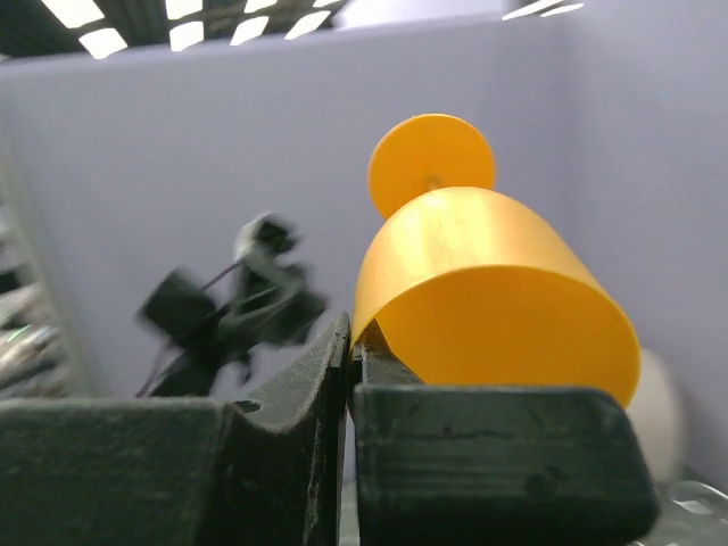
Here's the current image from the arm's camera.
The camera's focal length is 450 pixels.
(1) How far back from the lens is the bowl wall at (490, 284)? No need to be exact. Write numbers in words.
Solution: seventeen centimetres
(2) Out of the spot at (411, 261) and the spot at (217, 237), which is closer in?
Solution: the spot at (411, 261)
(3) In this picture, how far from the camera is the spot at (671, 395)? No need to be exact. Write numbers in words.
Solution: seventy-seven centimetres
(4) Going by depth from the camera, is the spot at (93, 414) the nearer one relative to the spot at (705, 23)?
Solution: yes
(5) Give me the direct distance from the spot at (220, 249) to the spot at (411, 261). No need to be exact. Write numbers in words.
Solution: seventy-two centimetres
